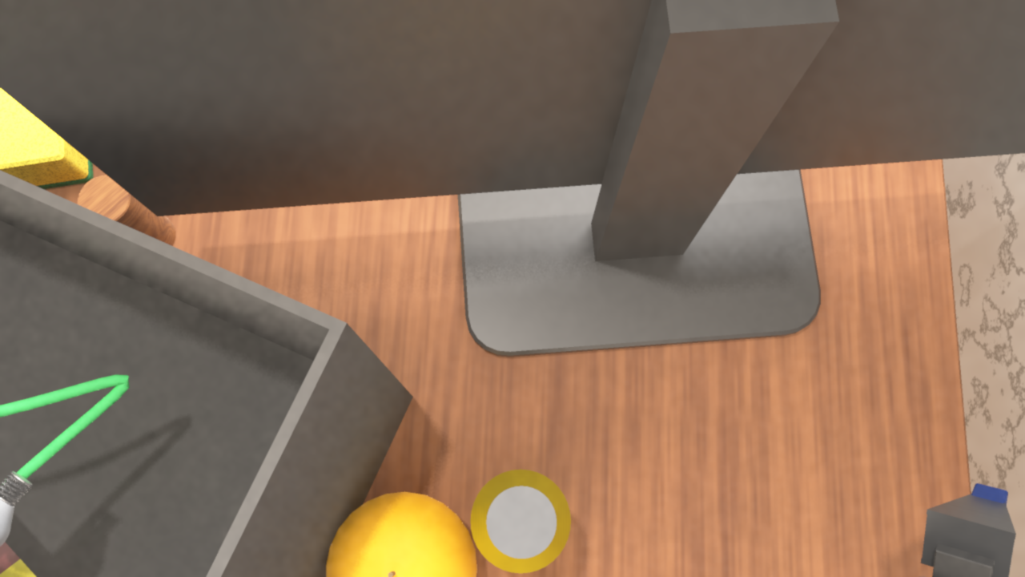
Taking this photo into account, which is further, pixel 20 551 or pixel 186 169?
pixel 20 551

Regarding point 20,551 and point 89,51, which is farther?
point 20,551

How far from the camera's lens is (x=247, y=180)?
0.445 meters

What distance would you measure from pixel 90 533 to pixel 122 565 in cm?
2.7

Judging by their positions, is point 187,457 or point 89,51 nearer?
point 89,51

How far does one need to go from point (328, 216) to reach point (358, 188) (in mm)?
102

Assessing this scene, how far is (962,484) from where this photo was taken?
522 millimetres

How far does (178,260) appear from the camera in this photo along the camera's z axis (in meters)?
0.327

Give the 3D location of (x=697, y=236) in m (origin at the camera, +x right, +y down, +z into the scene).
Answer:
(0.116, -0.032, 0.549)

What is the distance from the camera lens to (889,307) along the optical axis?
21.59 inches

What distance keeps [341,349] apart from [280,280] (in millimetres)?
239

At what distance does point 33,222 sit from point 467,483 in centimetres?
27.5

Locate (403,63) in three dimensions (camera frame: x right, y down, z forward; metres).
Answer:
(-0.043, -0.088, 0.342)

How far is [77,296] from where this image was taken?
1.796 feet

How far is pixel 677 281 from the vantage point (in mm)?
542

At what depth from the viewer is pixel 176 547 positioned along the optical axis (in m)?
0.511

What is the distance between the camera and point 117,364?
53.7 cm
